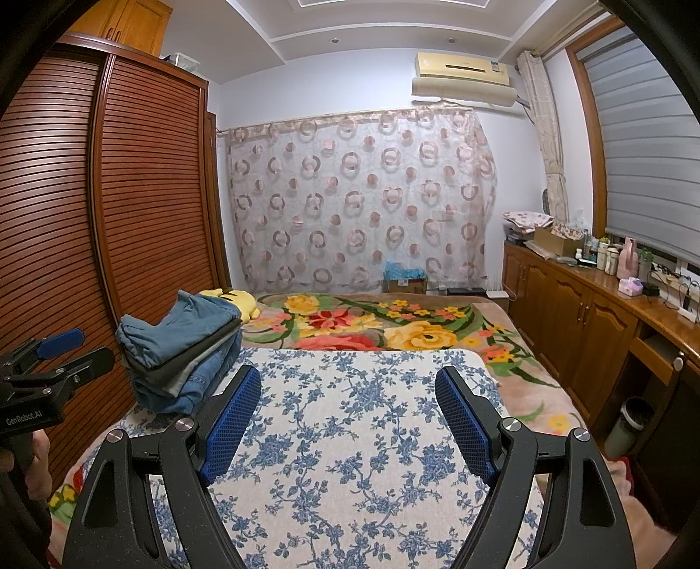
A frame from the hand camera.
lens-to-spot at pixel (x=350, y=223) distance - 2.10 meters.
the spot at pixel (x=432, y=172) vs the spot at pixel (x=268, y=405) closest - The spot at pixel (x=268, y=405).
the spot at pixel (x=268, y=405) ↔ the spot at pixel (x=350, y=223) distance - 1.83 meters.
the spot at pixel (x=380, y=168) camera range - 1.92 meters.
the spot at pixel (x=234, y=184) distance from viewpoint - 2.09 meters.
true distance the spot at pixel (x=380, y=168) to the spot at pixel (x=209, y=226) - 1.31 meters.
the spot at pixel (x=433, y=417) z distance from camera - 0.41 meters.
